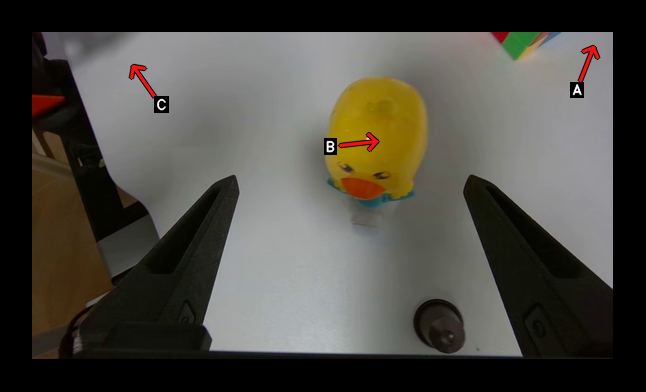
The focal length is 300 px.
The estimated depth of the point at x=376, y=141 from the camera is 12.7 cm.
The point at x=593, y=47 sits 23.1 cm from the camera.
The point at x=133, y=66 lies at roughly 29.0 cm from the camera.
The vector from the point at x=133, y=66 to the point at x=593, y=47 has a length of 40.7 cm.
